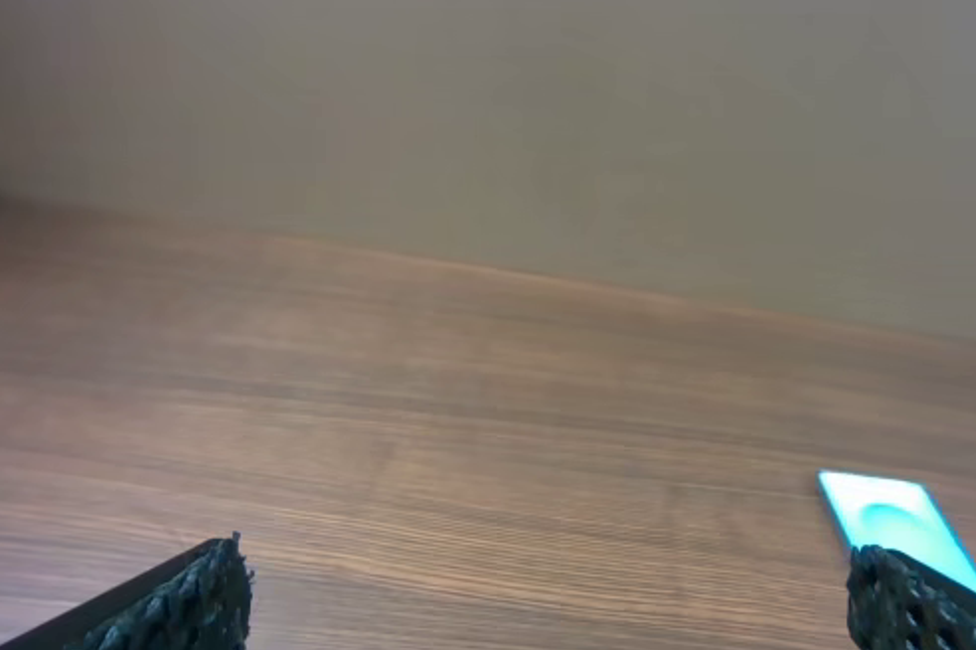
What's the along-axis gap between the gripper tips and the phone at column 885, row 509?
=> 233 millimetres
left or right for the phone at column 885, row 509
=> right
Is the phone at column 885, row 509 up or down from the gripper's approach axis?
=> down
